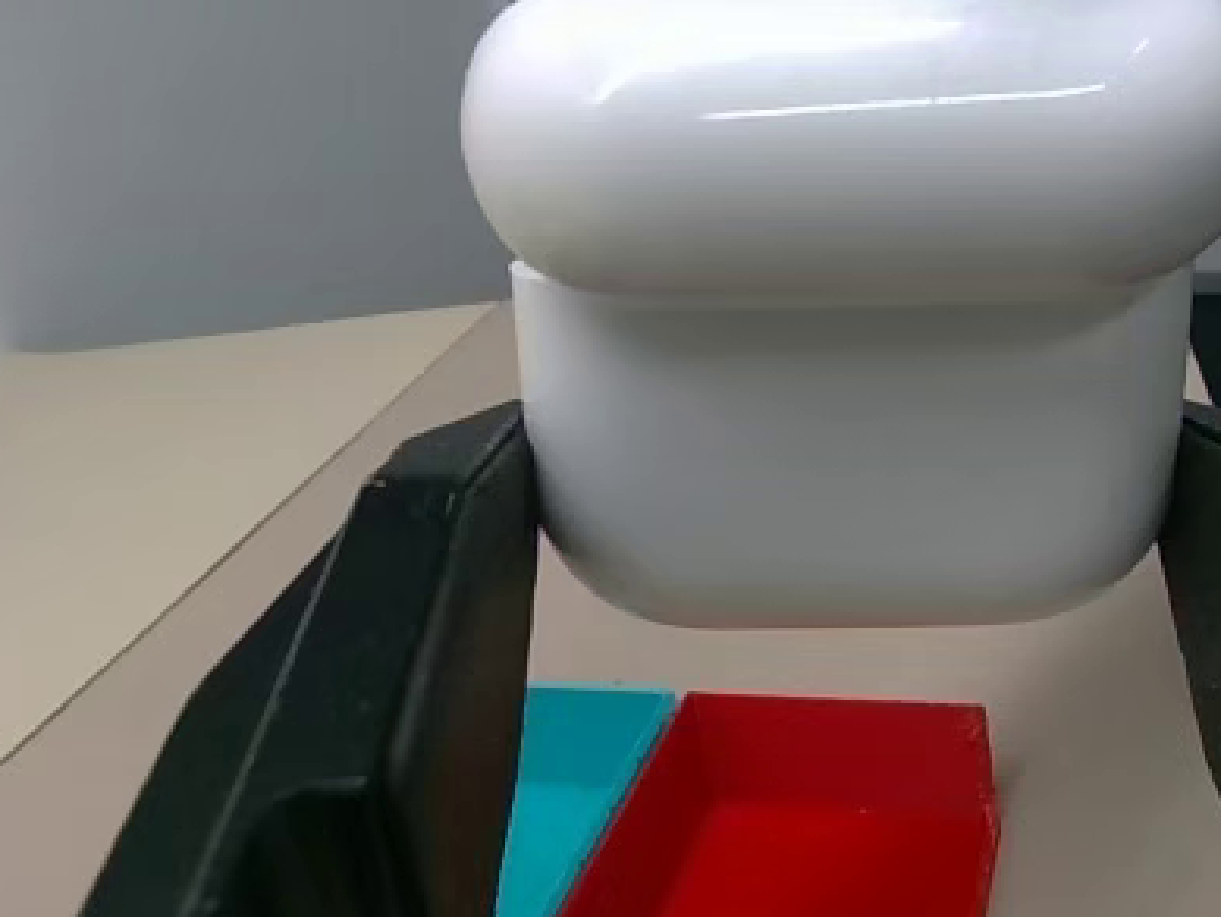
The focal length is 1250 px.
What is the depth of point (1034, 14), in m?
0.074
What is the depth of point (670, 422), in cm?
8.8
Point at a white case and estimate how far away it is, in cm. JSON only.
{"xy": [871, 296], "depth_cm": 7.8}
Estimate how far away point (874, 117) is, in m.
0.073
